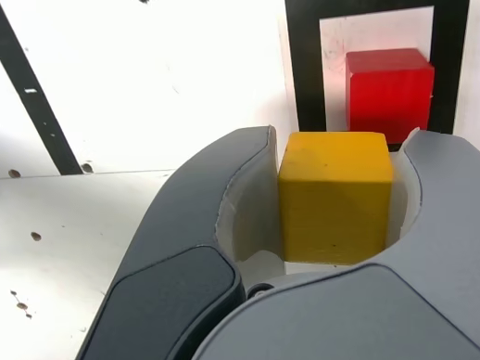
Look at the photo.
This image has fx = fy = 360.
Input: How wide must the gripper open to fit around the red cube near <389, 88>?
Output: About 4.2 cm.
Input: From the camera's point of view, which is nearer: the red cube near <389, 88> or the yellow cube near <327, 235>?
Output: The yellow cube.
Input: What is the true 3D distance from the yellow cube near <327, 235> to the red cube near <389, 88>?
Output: About 9.1 cm.
